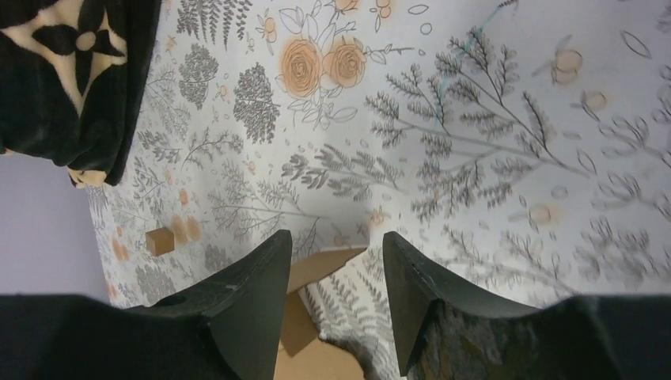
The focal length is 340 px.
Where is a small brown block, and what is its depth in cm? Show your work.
Pixel: (158, 240)
Endpoints: (156, 229), (164, 254)
Size in the image = √((164 - 156)² + (254 - 229)²) = 26 px
Actual size ≈ 3.3 cm
Depth = focal length × actual size / size in the image = 340 × 3.3 / 26 = 43.2 cm
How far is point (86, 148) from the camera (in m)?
0.454
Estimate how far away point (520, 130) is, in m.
0.162
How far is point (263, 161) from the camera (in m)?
0.289
